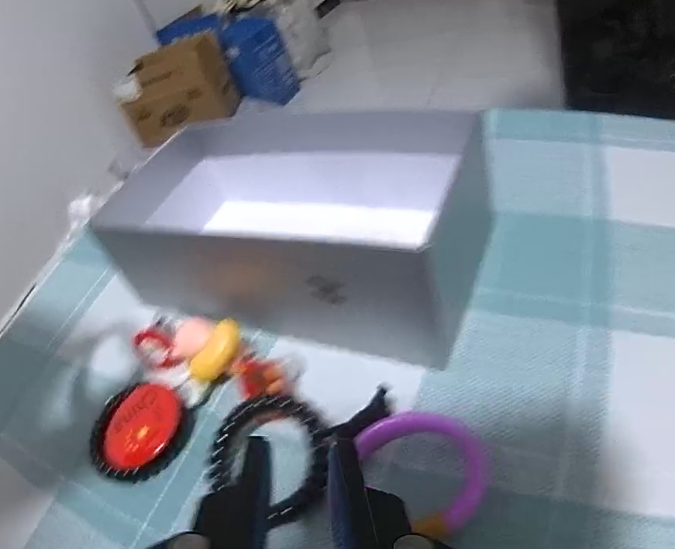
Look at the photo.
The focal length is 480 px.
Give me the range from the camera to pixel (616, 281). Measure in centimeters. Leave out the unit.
18.9
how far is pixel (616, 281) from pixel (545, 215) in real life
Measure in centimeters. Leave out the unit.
5.6
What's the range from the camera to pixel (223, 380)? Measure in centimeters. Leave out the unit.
20.8
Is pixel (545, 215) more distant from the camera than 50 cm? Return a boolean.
False
